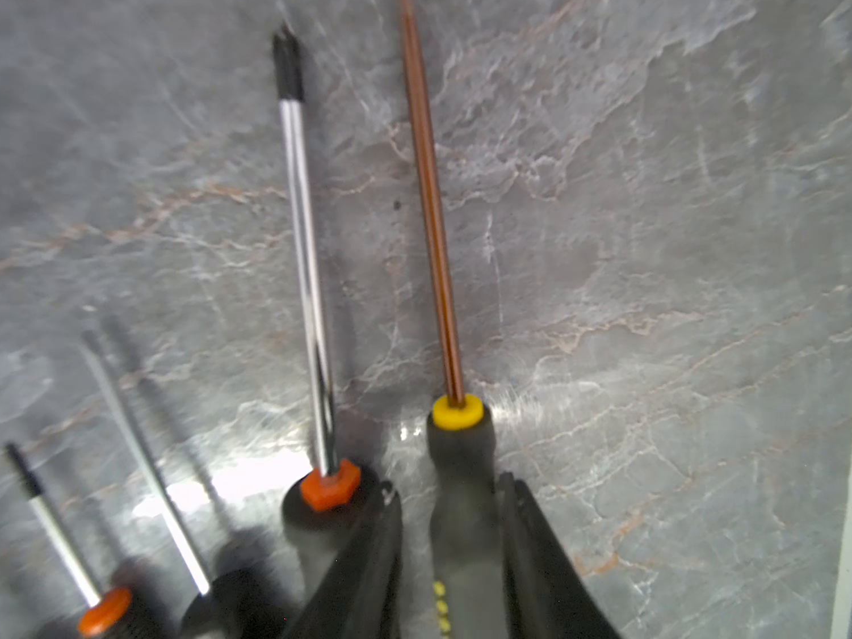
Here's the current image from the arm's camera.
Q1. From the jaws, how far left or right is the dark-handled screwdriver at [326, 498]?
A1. 31 mm to the left

